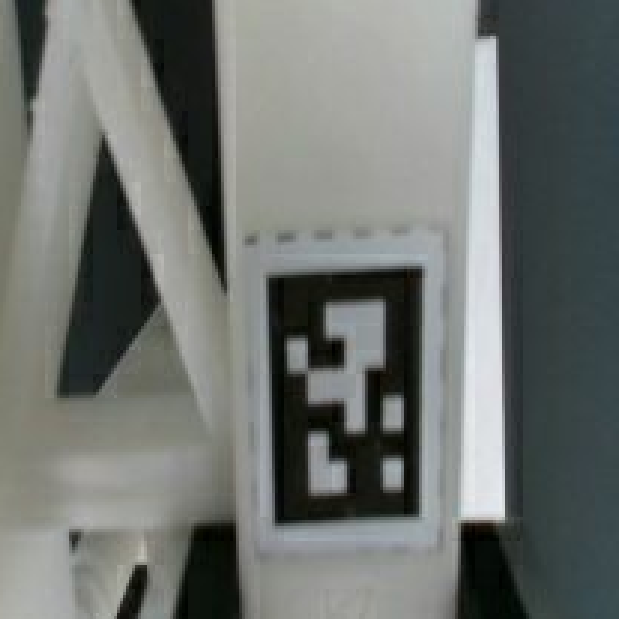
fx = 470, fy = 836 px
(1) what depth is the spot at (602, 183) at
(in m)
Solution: 0.196
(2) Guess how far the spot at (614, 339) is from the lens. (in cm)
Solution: 20.7
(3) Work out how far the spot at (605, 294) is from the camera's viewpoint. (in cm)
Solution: 20.4
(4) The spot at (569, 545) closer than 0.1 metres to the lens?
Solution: Nope.
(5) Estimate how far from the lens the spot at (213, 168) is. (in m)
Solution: 0.205
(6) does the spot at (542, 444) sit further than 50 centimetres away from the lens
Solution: Nope.
